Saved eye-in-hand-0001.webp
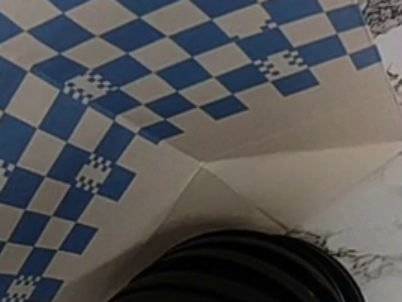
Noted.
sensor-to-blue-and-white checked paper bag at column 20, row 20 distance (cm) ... 10.4
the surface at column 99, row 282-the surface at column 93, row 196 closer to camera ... surface at column 93, row 196
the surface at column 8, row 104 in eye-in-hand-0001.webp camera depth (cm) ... 12.2
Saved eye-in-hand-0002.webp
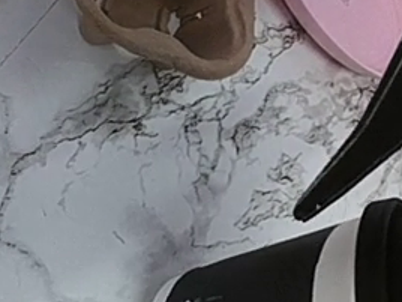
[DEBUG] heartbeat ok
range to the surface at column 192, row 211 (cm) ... 26.4
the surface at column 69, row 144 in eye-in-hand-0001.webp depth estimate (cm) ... 14.4
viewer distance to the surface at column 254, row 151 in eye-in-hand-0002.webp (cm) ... 30.3
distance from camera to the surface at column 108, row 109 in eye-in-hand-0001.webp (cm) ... 14.7
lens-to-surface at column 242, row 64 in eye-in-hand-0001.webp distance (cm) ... 13.0
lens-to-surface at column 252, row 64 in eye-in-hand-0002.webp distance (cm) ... 32.3
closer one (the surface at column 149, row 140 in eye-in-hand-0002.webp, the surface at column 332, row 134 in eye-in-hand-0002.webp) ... surface at column 149, row 140 in eye-in-hand-0002.webp
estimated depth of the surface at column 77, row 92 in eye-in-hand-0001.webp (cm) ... 13.6
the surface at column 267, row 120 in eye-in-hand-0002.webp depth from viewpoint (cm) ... 31.6
